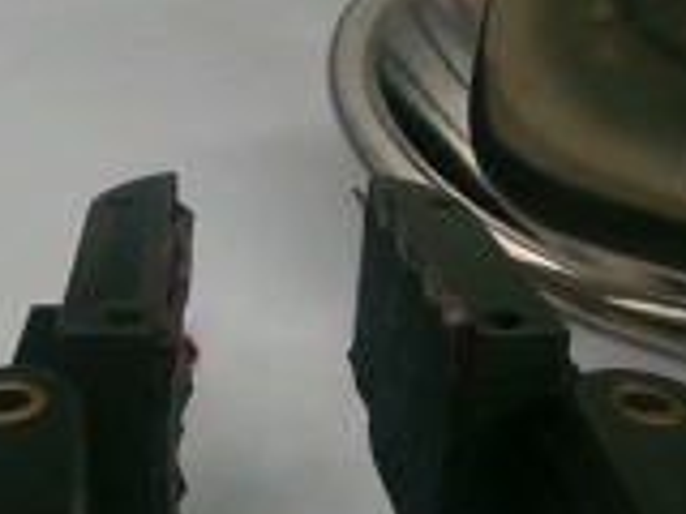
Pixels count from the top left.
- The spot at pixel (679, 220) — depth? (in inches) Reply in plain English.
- Depth: 4.9 in.
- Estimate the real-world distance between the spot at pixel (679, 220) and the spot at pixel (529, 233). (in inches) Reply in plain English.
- Straight line: 2.0 in.
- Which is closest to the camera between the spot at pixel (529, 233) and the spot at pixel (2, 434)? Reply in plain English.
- The spot at pixel (2, 434) is closer.
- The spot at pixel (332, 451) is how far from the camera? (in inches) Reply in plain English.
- About 5.6 in from the camera.
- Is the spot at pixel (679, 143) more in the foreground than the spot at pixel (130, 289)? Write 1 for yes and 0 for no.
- 0
